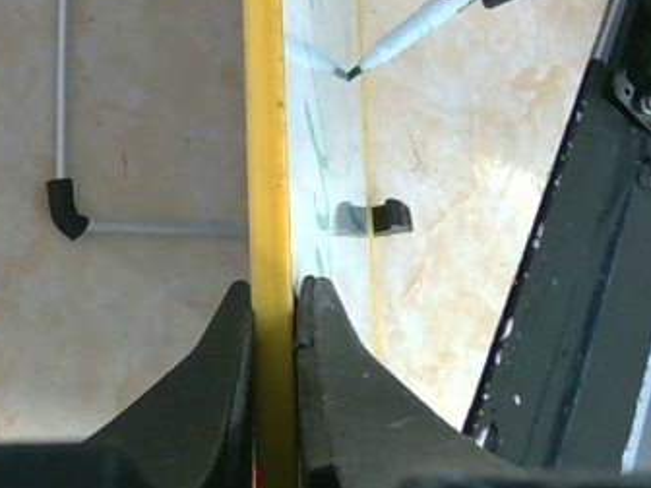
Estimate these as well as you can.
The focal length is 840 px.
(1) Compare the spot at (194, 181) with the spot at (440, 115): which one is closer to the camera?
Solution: The spot at (194, 181)
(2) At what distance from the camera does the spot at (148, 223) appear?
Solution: 36.3 centimetres
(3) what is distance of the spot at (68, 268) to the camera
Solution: 34.2 centimetres
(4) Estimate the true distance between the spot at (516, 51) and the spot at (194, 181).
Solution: 24.8 centimetres
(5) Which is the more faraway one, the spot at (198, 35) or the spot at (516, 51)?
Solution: The spot at (516, 51)
